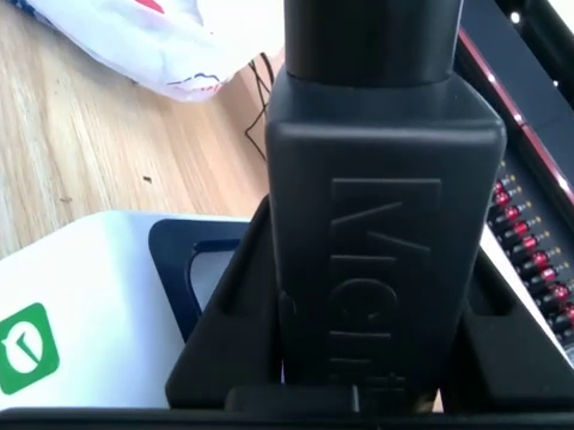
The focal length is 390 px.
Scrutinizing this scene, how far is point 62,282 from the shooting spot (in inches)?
4.05

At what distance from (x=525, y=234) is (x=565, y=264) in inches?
9.24

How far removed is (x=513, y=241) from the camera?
191.3 cm

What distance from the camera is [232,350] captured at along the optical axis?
0.072 m

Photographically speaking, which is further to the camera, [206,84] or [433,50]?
[206,84]

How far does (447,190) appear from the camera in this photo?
55 millimetres

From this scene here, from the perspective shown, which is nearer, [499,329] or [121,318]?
[499,329]

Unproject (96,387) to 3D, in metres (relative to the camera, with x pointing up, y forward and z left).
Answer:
(-0.040, 0.095, 0.044)

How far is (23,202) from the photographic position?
162mm

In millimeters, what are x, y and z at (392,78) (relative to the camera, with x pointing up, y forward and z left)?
(21, 60, -17)

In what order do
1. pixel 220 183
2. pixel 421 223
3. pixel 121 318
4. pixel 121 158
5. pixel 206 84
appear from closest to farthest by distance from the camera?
pixel 421 223 < pixel 121 318 < pixel 121 158 < pixel 206 84 < pixel 220 183

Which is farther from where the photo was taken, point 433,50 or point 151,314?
point 151,314

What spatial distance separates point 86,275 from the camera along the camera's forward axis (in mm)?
102

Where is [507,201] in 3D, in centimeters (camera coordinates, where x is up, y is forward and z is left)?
(7.1, 195.8, -115.5)

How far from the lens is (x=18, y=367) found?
0.331 ft

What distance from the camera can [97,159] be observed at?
21.3 centimetres

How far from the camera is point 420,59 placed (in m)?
0.059

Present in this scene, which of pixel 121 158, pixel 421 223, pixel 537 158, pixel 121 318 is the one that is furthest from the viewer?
pixel 537 158

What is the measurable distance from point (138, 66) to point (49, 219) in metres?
0.116

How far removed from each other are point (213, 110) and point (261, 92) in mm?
177

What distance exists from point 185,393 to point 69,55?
0.782ft

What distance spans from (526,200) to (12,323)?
2264mm

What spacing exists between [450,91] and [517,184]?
2.249 m
